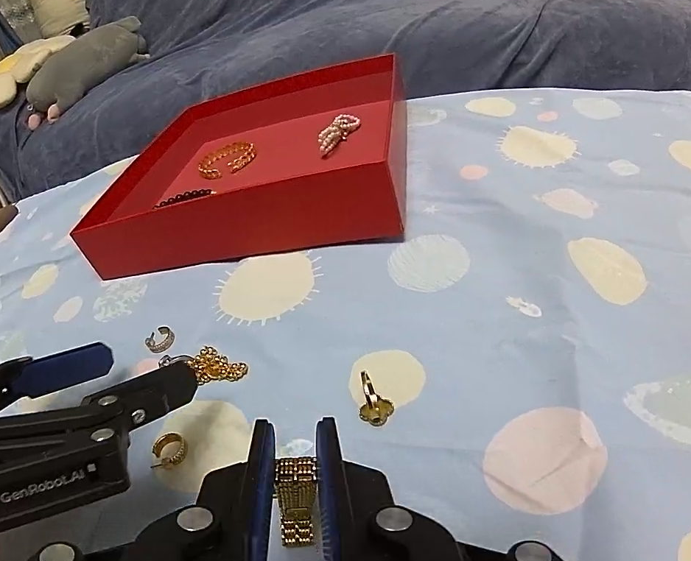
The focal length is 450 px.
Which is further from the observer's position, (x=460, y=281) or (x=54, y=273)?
(x=54, y=273)

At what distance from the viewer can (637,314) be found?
188mm

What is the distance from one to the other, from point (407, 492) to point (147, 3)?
1.716m

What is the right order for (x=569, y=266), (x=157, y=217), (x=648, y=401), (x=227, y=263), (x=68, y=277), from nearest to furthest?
(x=648, y=401) → (x=569, y=266) → (x=157, y=217) → (x=227, y=263) → (x=68, y=277)

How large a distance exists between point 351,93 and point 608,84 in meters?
0.586

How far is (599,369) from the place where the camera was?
173mm

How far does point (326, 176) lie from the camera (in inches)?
9.62

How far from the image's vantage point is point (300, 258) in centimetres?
28.2

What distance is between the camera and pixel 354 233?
0.269 m

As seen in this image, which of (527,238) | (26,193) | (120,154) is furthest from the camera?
(26,193)

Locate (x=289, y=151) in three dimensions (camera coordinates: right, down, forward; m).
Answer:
(-0.050, -0.120, 0.408)

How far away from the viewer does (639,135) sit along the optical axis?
0.997 feet

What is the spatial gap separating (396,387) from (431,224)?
11.9 cm

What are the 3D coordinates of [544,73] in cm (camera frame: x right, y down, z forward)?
(37.9, -38.8, 73.1)

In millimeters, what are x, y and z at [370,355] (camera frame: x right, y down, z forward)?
(12, 35, 212)

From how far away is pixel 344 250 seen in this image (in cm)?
27.7

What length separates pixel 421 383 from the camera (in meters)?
0.194

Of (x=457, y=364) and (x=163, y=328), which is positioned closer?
(x=457, y=364)

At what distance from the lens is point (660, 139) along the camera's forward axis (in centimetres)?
29.3

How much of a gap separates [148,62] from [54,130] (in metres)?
0.349

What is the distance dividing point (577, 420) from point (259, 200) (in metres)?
0.203

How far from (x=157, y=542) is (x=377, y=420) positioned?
13.1 cm

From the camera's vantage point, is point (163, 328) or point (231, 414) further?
point (163, 328)
